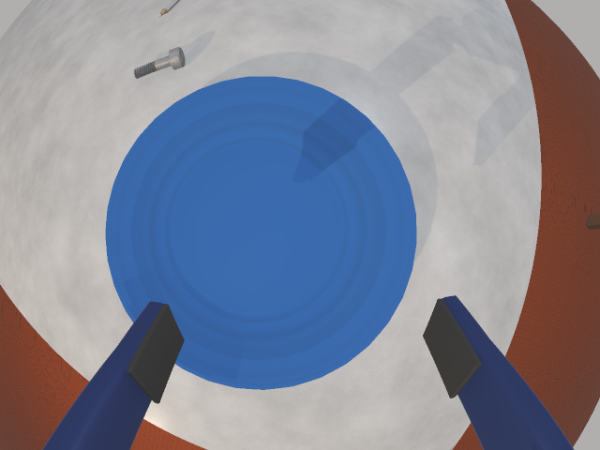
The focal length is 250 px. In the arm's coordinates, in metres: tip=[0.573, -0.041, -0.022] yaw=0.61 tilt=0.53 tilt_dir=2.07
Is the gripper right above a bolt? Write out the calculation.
Bolt: pixel (171, 60)
Going straight down, the gripper lands at: (297, 300)
Error right in the image ≈ -0.098 m
Error up in the image ≈ 0.178 m
Image right, in the arm's axes = (cos(yaw), sin(yaw)) = (cos(0.61), sin(0.61)) = (0.820, 0.573)
Image up, in the arm's axes = (-sin(yaw), cos(yaw)) = (-0.573, 0.820)
Move = error right · image right + error up · image up = -0.098 · (0.820, 0.573) + 0.178 · (-0.573, 0.820) = (-0.182, 0.090) m
New position = tip + move = (0.573, -0.041) + (-0.182, 0.090) = (0.391, 0.049) m
Distance to move = √((-0.182)² + 0.090²) = 0.203 m
Lined up (within 0.02 m)? 0.203 ≥ 0.02, so no
